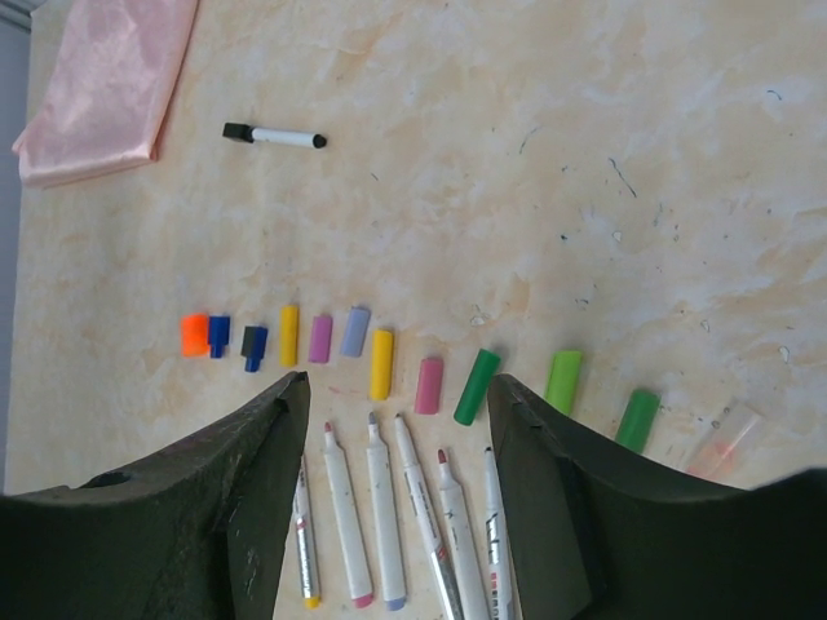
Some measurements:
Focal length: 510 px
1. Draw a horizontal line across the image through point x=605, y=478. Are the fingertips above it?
yes
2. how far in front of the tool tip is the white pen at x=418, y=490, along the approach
26 mm
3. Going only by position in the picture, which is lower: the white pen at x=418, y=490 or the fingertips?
the white pen at x=418, y=490
